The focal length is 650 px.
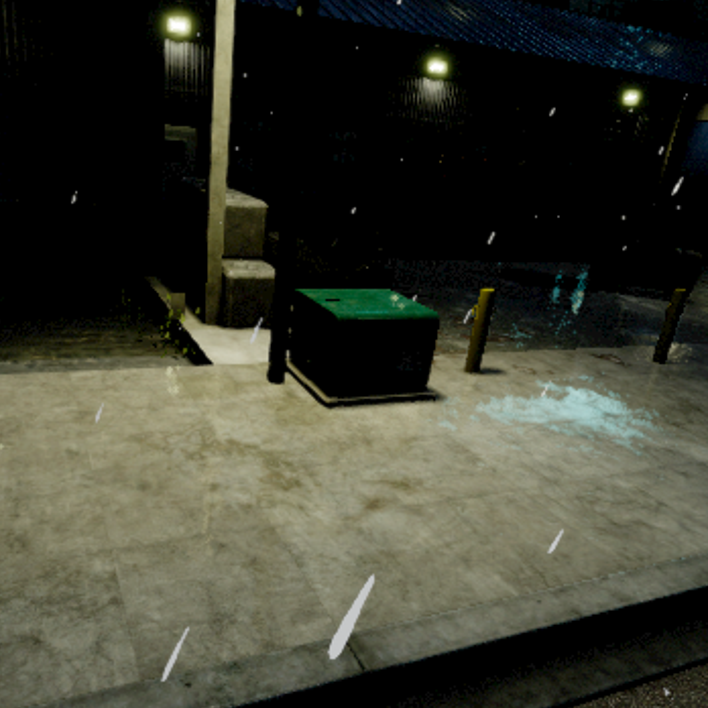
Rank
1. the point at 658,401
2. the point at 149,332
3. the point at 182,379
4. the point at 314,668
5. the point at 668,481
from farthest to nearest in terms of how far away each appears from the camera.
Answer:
the point at 149,332 > the point at 658,401 > the point at 182,379 > the point at 668,481 > the point at 314,668

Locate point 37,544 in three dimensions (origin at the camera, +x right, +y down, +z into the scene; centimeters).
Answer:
(-229, 138, 442)

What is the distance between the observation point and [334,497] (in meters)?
5.61

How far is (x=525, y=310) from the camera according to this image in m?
14.5

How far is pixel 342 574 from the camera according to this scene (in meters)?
4.59

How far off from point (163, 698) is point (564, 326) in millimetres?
11603

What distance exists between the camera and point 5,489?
16.5 feet

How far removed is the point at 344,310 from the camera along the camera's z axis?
753 centimetres

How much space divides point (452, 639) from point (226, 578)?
1.56m

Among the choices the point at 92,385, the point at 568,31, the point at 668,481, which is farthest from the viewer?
the point at 568,31

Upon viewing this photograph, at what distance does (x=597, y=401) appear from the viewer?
8883 millimetres

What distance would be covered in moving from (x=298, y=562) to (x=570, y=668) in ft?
6.44

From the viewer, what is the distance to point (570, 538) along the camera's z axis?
18.0 feet

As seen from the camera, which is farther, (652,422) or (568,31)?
(568,31)

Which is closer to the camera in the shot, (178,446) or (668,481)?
(178,446)

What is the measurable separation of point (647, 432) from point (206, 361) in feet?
19.4

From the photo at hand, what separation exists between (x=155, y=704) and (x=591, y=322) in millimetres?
12544

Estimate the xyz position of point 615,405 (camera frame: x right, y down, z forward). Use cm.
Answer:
(338, 73, 882)

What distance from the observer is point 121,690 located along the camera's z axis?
10.8ft

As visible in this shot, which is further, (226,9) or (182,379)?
(226,9)

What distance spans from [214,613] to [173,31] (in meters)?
20.2

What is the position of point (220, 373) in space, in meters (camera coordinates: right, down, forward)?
(-1.73, 0.28, 8.16)

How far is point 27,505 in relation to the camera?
15.9 feet
